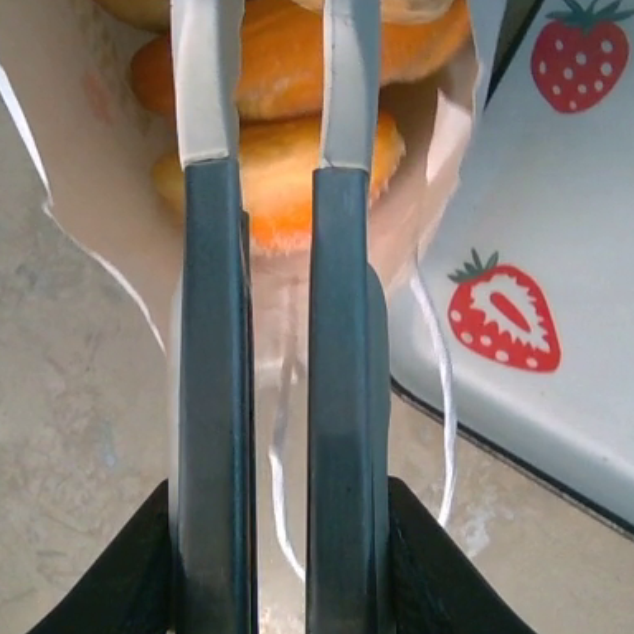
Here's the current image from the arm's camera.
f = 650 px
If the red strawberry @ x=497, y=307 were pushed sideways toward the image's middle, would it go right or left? left
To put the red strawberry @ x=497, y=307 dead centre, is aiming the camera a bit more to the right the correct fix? yes
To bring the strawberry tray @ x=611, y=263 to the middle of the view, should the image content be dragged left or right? left
